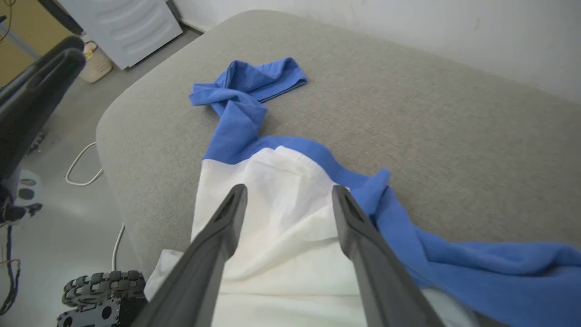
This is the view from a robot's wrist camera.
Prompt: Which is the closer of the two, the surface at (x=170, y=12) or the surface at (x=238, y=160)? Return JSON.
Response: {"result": "surface at (x=238, y=160)"}

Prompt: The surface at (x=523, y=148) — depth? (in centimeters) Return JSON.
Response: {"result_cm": 21.1}

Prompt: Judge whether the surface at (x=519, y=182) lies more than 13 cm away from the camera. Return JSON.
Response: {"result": true}

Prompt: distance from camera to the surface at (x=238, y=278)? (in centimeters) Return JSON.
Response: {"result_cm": 18.4}

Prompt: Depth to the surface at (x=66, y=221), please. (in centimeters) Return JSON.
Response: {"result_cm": 107.1}

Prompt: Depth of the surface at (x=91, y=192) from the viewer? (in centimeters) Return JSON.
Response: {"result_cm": 113.1}

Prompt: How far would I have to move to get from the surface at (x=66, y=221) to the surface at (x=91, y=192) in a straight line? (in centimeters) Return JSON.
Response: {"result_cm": 17.3}

